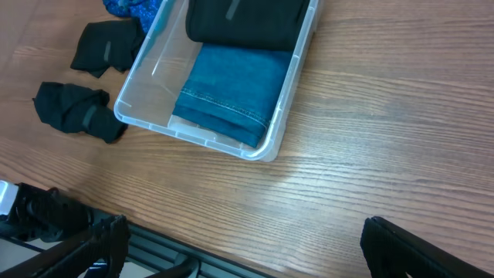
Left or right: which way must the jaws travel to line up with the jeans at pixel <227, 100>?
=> Looks like left.
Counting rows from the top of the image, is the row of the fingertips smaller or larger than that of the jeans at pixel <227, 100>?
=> The row number is larger for the fingertips.
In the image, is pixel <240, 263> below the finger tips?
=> Yes.
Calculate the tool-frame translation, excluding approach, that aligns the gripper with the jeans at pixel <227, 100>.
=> It's 1.3 inches to the left and 2.1 inches down in the gripper's frame.
